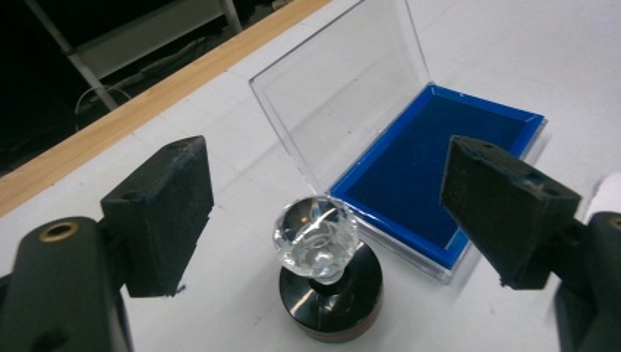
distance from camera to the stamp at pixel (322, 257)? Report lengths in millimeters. Maybe 122 mm.
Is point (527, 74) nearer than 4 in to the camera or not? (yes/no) No.
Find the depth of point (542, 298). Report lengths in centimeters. About 15.8 cm from the camera.
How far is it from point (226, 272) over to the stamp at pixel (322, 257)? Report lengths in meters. 0.099 m or so.
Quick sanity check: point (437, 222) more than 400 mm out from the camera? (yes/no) No.
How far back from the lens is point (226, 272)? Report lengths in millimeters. 197 mm, roughly.
